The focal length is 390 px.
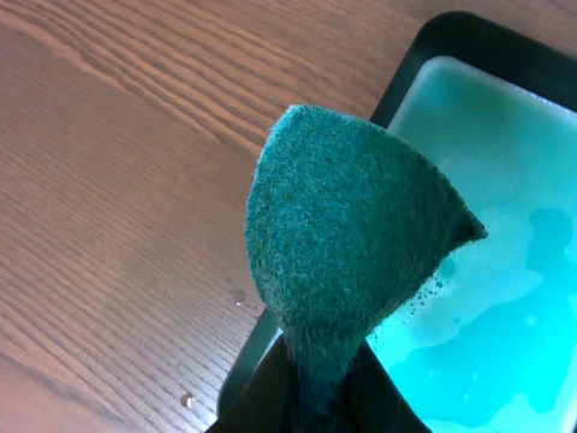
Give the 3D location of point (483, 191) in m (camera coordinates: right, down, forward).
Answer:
(0.121, -0.015, 0.231)

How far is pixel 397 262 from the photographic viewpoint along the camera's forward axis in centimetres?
7.4

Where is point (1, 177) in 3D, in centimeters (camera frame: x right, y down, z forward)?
(-19.9, -2.7, 28.8)

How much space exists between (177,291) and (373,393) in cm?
21.1

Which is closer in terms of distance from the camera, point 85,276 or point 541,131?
point 541,131

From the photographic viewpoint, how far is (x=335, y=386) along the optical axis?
7.1cm

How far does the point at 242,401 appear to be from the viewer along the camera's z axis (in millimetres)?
63

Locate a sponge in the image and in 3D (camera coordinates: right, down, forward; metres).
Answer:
(341, 229), at (0.010, 0.002, 0.073)

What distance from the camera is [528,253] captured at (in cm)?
22.2

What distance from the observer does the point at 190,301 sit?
0.253 metres

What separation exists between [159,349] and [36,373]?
82 mm

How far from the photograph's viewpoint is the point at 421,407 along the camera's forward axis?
21.7 centimetres

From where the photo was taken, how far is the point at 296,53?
269 mm

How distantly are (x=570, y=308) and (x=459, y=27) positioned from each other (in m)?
0.176

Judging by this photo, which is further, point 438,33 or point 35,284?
point 35,284

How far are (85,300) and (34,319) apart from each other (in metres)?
0.037

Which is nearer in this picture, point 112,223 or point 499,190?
point 499,190

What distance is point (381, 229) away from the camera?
74 millimetres
